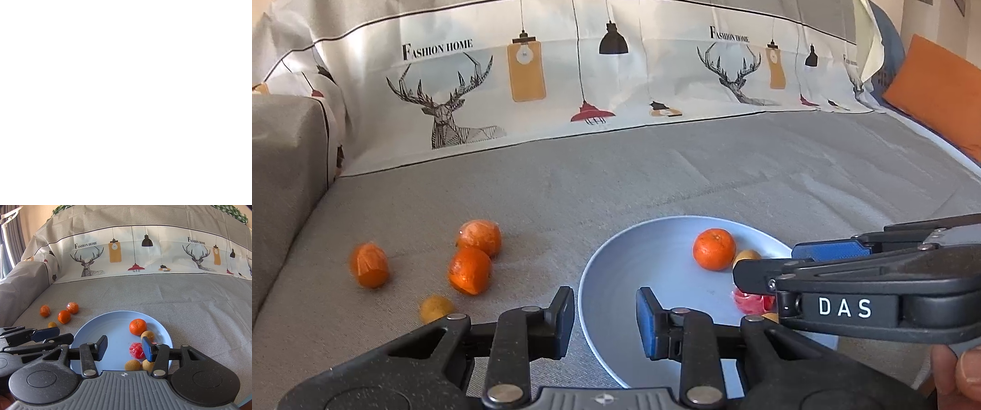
Need to know the nearer one: the blue plate at <113, 324> or pixel <165, 252>.
Answer:
blue plate at <113, 324>
What depth does the camera see pixel <101, 305> at? Give it in inches. Number only.
Answer:
13.9
How far away from the viewer does pixel <105, 230> sit? Give it in inches. Number only.
Answer:
19.4
Is pixel <135, 333> located more distant from the camera compared to pixel <83, 264>? Reply YES or NO.
Answer:
NO
How far from the blue plate at <113, 324> is pixel <26, 289>? Give it in inches. Number only.
Answer:
15.2
What's farther from the viewpoint: pixel <26, 289> or pixel <138, 245>?
Answer:
pixel <138, 245>
Between pixel <101, 305> and pixel <165, 252>, what's the distance? Give it in inches. Number only.
Answer:
17.0
